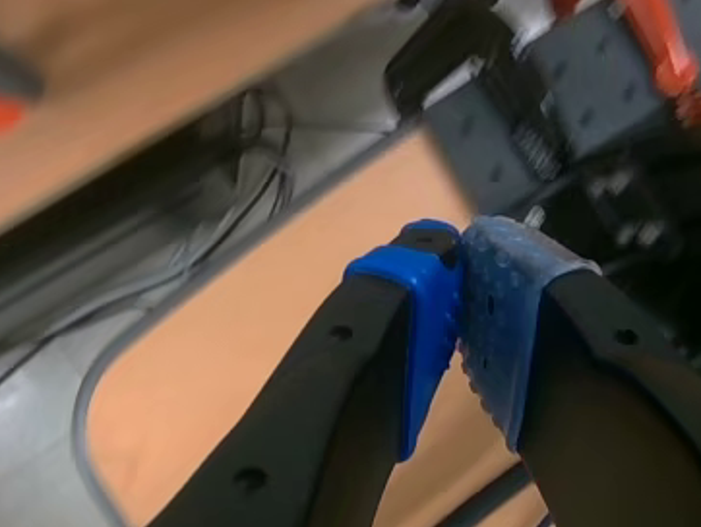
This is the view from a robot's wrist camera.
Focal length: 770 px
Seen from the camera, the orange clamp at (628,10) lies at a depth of 403 millimetres.
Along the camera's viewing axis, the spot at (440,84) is 419 millimetres out.
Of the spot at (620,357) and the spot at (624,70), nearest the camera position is the spot at (620,357).
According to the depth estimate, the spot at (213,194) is 673 millimetres from the camera.
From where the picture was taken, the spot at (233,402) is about 401 millimetres away.
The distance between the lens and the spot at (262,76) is 427 millimetres.
